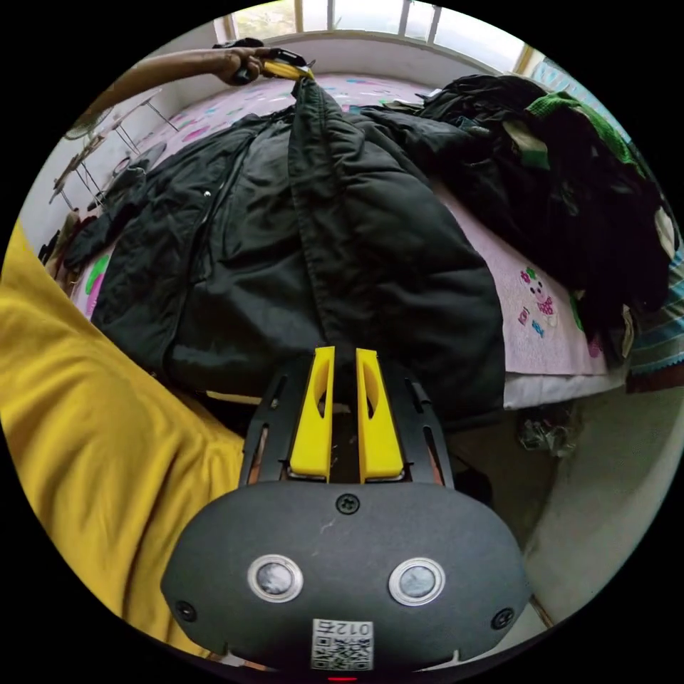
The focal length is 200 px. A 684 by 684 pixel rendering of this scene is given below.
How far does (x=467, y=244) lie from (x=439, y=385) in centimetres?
14.8

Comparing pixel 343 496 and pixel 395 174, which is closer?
pixel 343 496

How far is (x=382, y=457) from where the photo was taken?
6.1cm

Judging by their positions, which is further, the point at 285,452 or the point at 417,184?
the point at 417,184

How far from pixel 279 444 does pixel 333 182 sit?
239 mm

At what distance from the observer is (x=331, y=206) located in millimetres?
179

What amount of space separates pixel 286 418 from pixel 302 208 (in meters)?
0.216

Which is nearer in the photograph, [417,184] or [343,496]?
[343,496]

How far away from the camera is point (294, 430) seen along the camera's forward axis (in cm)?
6.9

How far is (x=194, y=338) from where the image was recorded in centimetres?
22.0

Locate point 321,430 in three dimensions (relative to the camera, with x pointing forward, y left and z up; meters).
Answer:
(0.069, 0.008, -0.030)

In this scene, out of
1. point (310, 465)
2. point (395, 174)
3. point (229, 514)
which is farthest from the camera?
point (395, 174)

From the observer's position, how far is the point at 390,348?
18.8 centimetres

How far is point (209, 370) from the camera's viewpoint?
0.208 meters

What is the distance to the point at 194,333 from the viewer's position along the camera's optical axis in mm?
219

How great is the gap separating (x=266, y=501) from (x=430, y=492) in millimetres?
45

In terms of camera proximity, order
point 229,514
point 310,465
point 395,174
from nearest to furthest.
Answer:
point 229,514
point 310,465
point 395,174

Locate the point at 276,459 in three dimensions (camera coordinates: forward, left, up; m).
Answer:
(0.059, 0.022, -0.037)

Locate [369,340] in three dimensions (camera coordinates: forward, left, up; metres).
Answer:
(0.190, -0.025, 0.009)

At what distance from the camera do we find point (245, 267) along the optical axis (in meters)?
0.214

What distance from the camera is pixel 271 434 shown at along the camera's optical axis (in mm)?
67

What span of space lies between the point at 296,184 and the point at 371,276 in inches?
5.68

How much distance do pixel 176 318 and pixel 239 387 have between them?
14.7 centimetres
